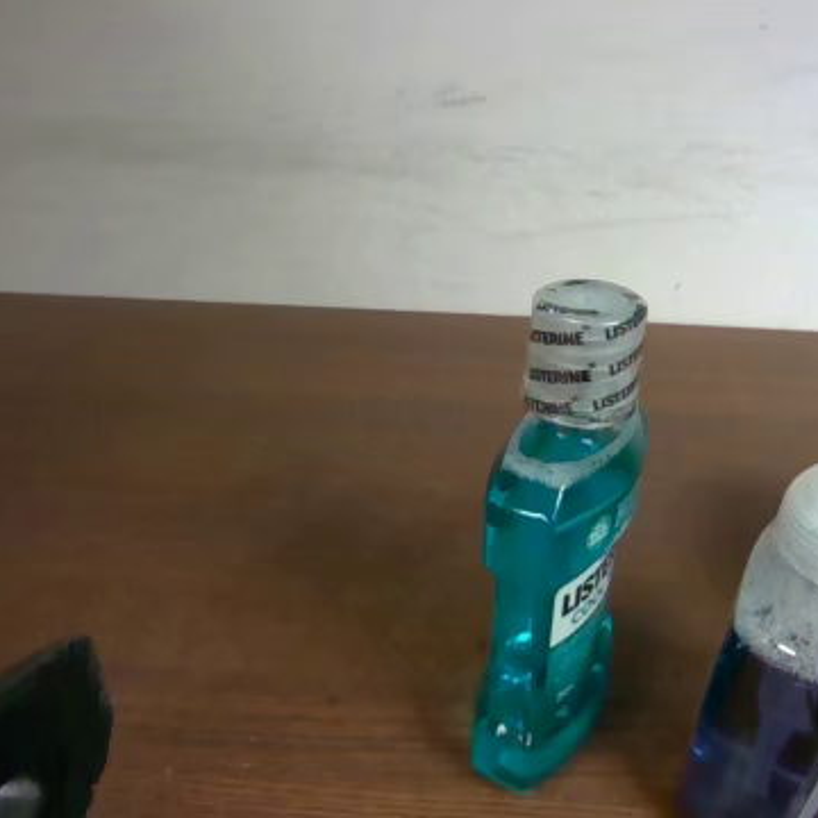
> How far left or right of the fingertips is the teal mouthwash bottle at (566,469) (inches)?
Should be 1in to the right.
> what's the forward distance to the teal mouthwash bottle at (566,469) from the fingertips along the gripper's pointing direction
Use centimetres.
That'd be 10cm.
